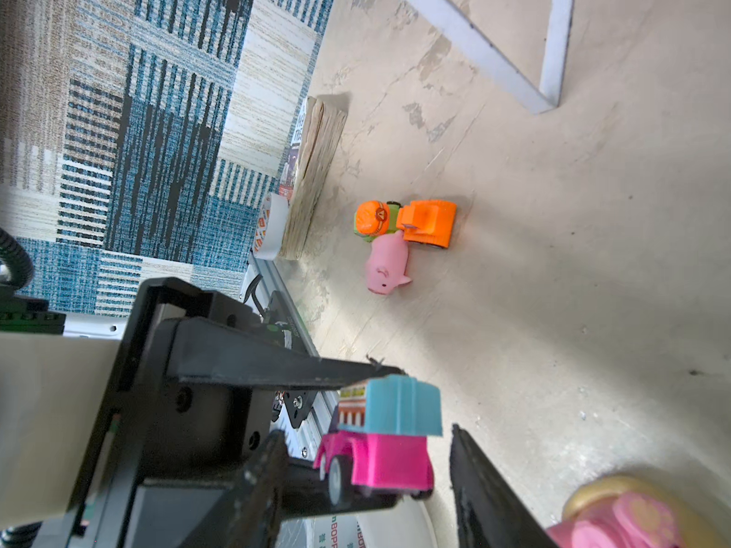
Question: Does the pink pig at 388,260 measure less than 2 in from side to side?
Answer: Yes

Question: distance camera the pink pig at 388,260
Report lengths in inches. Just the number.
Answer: 9

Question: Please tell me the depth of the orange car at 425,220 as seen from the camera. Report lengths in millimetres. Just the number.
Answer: 214

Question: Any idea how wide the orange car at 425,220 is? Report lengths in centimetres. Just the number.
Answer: 4

